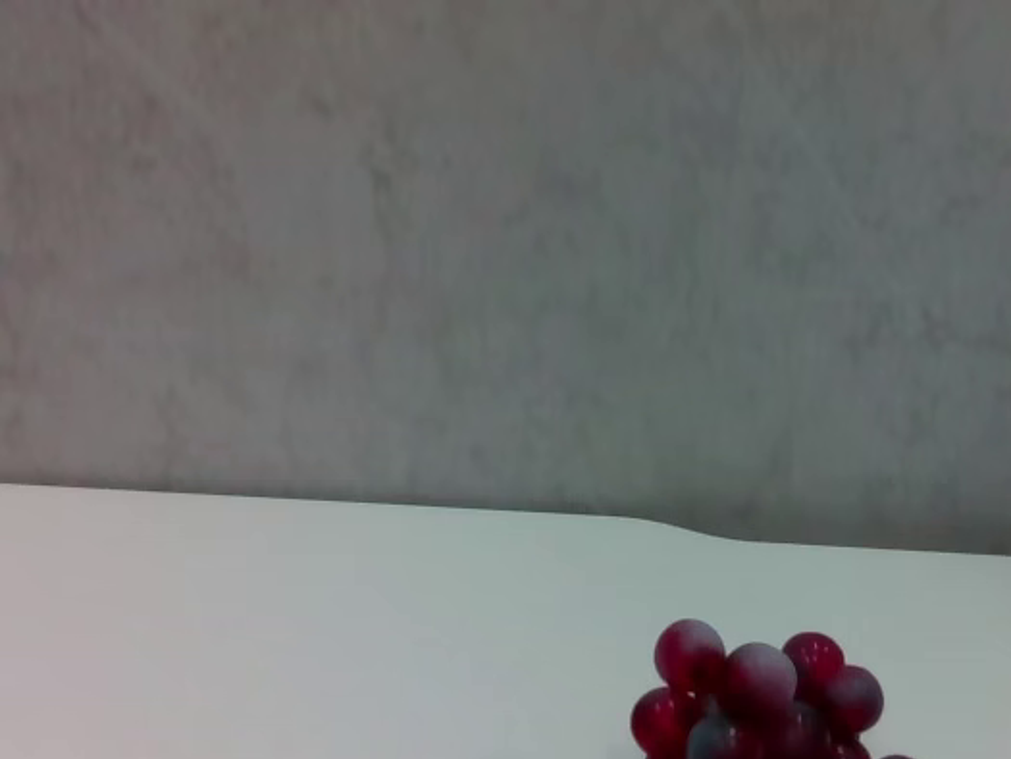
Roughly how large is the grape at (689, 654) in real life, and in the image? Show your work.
Actual size ~ 1.8 cm
Endpoints: (686, 691), (692, 620)
Size in the image = sqrt((692 - 686)**2 + (691 - 620)**2) = 71 px
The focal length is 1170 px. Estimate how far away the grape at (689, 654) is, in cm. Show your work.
Distance from the camera = focal length * actual size / size in the image = 1170 * 1.8 / 71 = 29.7 cm
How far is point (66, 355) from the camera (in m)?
0.533
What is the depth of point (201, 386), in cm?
54.2
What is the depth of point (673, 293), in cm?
53.9
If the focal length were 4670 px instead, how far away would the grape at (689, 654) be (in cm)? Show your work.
Distance from the camera = focal length * actual size / size in the image = 4670 * 1.8 / 71 = 118.4 cm
